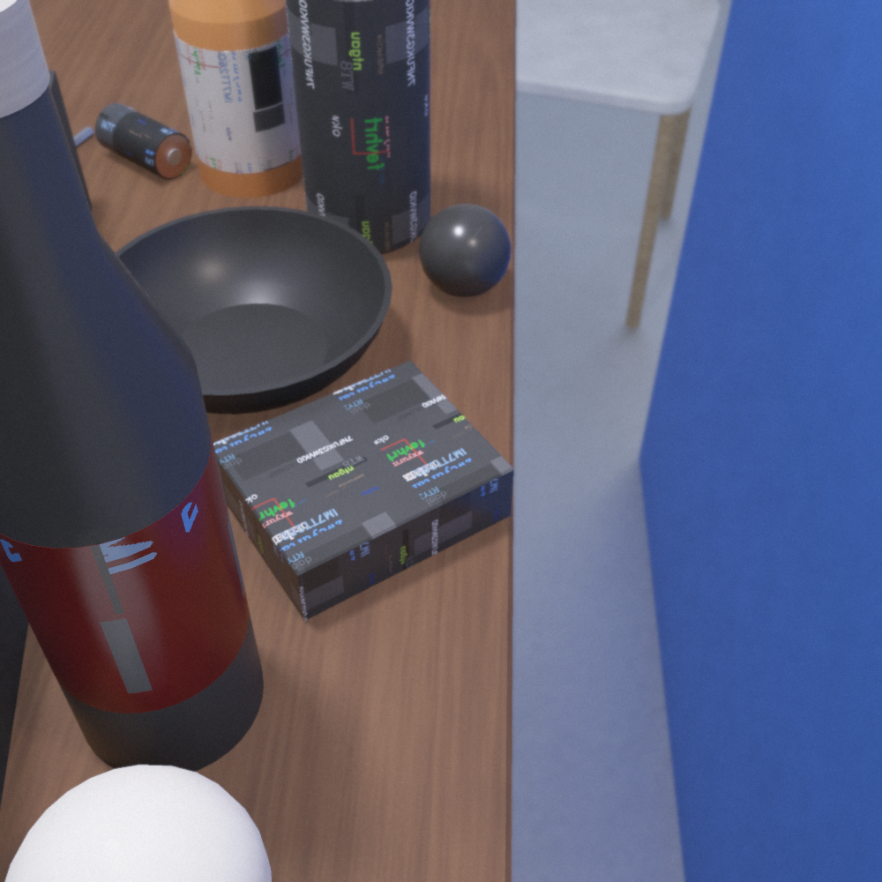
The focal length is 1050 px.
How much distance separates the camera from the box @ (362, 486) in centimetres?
37.5 cm.
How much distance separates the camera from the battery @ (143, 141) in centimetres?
55.2 cm.
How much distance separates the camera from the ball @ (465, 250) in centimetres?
46.5 cm.
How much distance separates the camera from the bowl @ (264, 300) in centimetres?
48.6 cm.
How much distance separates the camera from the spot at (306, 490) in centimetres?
37.3 cm.
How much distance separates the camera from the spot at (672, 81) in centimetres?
166.0 cm.
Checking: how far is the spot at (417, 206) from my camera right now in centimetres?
50.7 cm.
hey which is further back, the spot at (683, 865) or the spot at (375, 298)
The spot at (683, 865).
